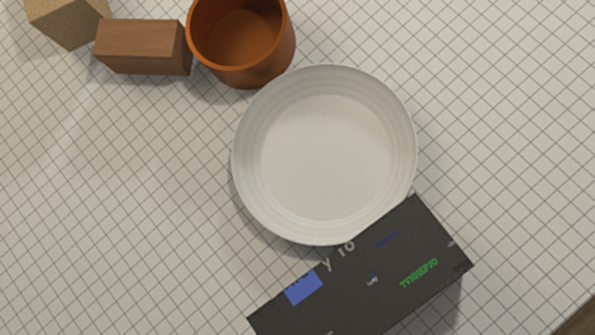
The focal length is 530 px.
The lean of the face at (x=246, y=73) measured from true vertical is 0°.
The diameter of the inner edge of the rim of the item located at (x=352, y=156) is 0.17m.
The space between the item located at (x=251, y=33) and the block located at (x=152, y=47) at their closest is 0.01m.
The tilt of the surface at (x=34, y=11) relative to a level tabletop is 0°.
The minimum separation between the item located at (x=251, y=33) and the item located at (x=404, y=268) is 0.18m.
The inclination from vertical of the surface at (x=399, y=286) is 90°.
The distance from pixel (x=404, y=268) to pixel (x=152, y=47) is 0.31m.
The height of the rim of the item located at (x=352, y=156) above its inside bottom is 0.02m.
